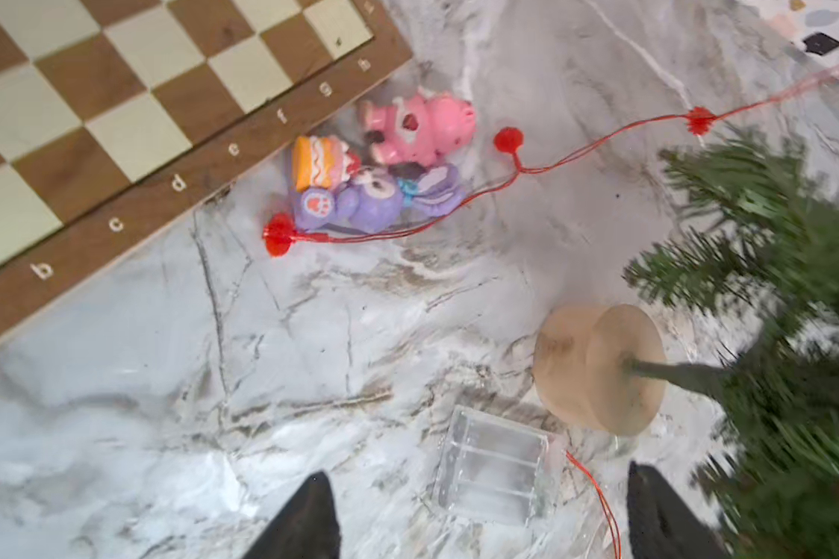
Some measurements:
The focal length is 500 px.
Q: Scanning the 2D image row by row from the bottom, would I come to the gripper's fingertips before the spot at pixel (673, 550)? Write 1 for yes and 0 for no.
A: 0.
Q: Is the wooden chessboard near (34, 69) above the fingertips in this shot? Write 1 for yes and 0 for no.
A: 1.
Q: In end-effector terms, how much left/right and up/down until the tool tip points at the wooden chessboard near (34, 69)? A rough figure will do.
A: 165 millimeters to the left, 48 millimeters up.
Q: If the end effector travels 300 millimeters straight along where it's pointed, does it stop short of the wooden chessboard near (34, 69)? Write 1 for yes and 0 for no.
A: 0
